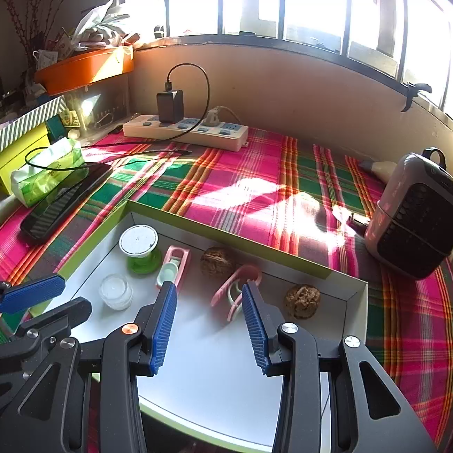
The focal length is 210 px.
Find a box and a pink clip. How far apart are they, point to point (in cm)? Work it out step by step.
Box: pixel (209, 390), depth: about 12.3 cm
Pink clip: pixel (174, 252), depth: about 18.2 cm
Gap in the image plane: about 10.0 cm
Depth gap = 18.2 - 12.3 = 5.9 cm
Distance = sqrt(gap in the image plane^2 + depth gap^2) = sqrt(10.0^2 + 5.9^2) = 11.6 cm
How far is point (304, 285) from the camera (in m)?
0.15
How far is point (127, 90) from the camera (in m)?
0.46
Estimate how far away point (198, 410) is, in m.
0.11
